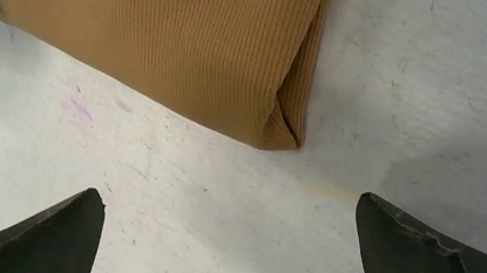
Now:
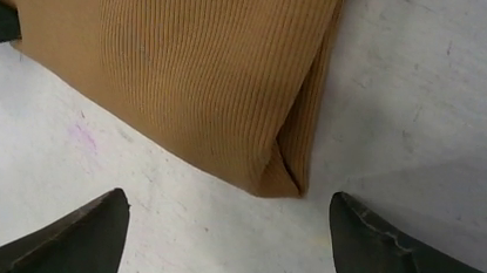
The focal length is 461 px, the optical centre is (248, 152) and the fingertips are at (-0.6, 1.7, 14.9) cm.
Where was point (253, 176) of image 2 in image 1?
[256, 128]
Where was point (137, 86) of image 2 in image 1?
[146, 47]
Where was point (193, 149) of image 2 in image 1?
[199, 106]
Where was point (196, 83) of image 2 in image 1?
[205, 41]
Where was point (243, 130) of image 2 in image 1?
[248, 85]
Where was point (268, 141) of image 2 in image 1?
[271, 94]
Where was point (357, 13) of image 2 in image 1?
out of view
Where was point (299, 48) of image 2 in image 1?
[302, 5]
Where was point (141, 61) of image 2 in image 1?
[151, 24]
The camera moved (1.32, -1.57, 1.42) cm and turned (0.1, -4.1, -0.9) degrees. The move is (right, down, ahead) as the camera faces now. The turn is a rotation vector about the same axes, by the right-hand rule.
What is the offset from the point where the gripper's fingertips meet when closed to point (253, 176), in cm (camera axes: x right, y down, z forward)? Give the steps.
In image 1: (256, 128)
Lens distortion: small
Corrected for the turn = (256, 128) rotated by (-0.1, 4.1, 0.9) degrees = (289, 129)
Disparity in y = 129 - 176 = -47 px
Pixels from centre = 129 - 152 = -23 px
Depth = (focal length * move down - pixels from centre * move ahead) / disparity = (461 * (-1.57) - (-23) * 1.42) / (-47) = (-723.77 - (-32.66)) / (-47) = -691.11 / (-47) = 14.7 cm
Right of the camera = (x - centre x) * depth / focal length = (253 - 248) * 14.7 / 461 = 0.2 cm
Down from the camera = (y - centre y) * depth / focal length = (176 - 152) * 14.7 / 461 = 0.8 cm
From the fingertips = (right, down, depth) - fingertips = (0.2, 0.8, 14.7) - (-0.6, 1.7, 14.9) = (0.8, -0.9, -0.2) cm
Between the fingers? maybe
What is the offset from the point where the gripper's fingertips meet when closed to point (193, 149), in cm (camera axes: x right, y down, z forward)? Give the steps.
In image 1: (199, 106)
Lens distortion: small
Corrected for the turn = (199, 106) rotated by (-0.1, 4.1, 0.9) degrees = (233, 107)
Disparity in y = 107 - 149 = -42 px
Pixels from centre = 107 - 152 = -45 px
Depth = (focal length * move down - pixels from centre * move ahead) / disparity = (461 * (-1.57) - (-45) * 1.42) / (-42) = (-723.77 - (-63.9)) / (-42) = -659.87 / (-42) = 15.7 cm
Right of the camera = (x - centre x) * depth / focal length = (193 - 248) * 15.7 / 461 = -1.9 cm
Down from the camera = (y - centre y) * depth / focal length = (149 - 152) * 15.7 / 461 = -0.1 cm
From the fingertips = (right, down, depth) - fingertips = (-1.9, -0.1, 15.7) - (-0.6, 1.7, 14.9) = (-1.3, -1.8, 0.8) cm
Between the fingers? no
